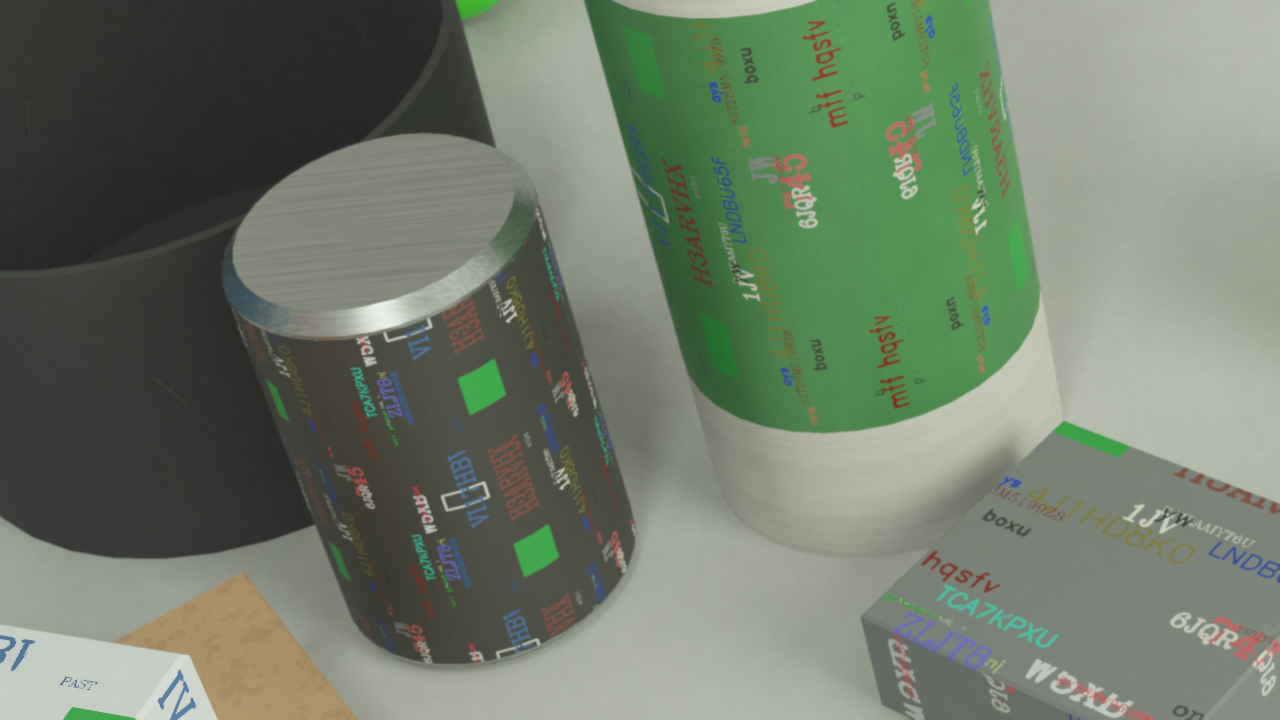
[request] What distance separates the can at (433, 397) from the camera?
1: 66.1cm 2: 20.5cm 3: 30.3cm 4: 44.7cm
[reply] 1
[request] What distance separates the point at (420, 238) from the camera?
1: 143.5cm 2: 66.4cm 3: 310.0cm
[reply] 2
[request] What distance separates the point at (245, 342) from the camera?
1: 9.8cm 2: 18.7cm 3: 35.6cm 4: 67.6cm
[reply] 4
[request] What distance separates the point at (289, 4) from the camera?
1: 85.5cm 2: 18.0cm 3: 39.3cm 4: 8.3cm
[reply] 1
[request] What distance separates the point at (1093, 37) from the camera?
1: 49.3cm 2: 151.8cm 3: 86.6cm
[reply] 3
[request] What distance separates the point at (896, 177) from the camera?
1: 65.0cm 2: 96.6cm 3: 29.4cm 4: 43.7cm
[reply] 1
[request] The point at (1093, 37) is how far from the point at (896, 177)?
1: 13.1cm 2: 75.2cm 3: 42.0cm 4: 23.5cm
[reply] 4
